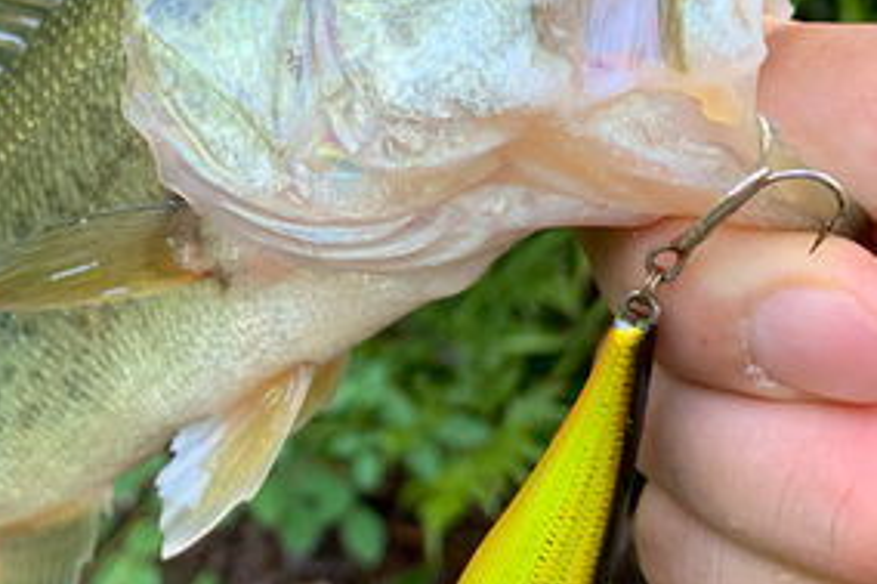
Estimate, in the real 3D scene, the distance from the spot at pixel (662, 156) to the treble hook at (721, 217).
Answer: 0.9 centimeters
Which is the closer of the two, the treble hook at (721, 217) or the spot at pixel (171, 122)?
[1] the spot at pixel (171, 122) [2] the treble hook at (721, 217)
Answer: 2
Please identify which of the spot at pixel (853, 128) and the spot at pixel (687, 412) is nearest the camera.
[1] the spot at pixel (853, 128) [2] the spot at pixel (687, 412)
Answer: 1
How far is the spot at pixel (662, 156) from where the picture was taken?
[1] 6.2 centimeters [2] 12.2 centimeters
Answer: 2
how far is the spot at pixel (687, 412) from the spot at pixel (171, 122) in real life
[1] 4.3 centimeters [2] 7.6 centimeters [3] 13.5 centimeters [4] 2.4 centimeters
Answer: 2
